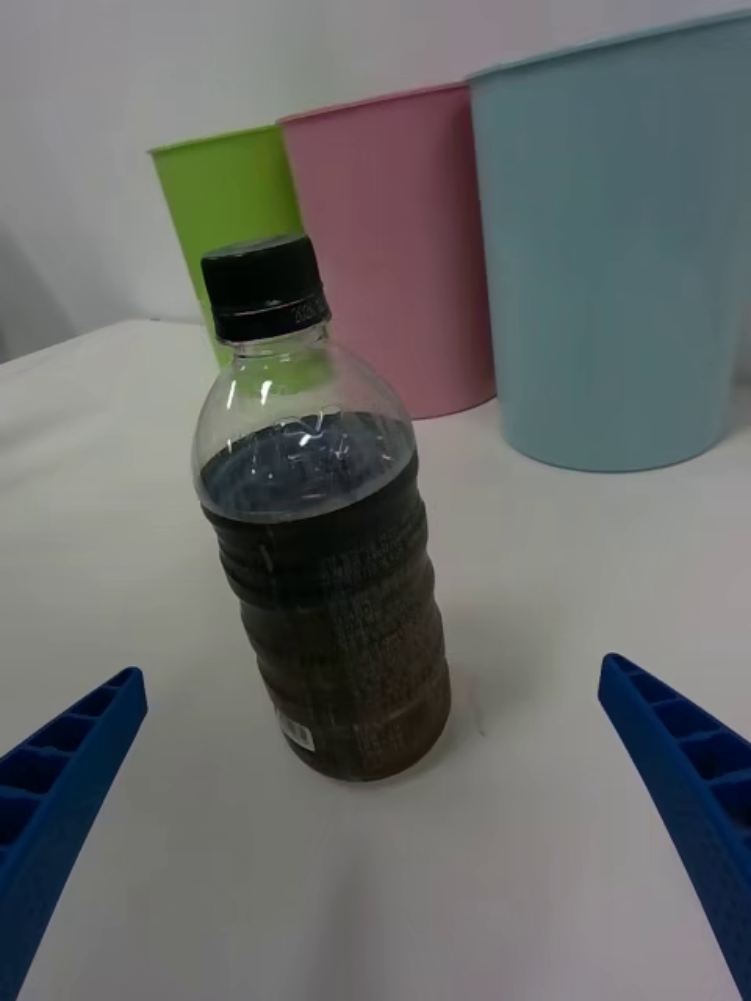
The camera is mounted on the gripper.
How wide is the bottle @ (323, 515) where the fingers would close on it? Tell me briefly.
Somewhere near 6.2 cm.
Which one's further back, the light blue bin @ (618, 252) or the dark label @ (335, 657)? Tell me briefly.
The light blue bin lies farther out.
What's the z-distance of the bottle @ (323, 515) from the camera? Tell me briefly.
Maybe 16.5 cm.
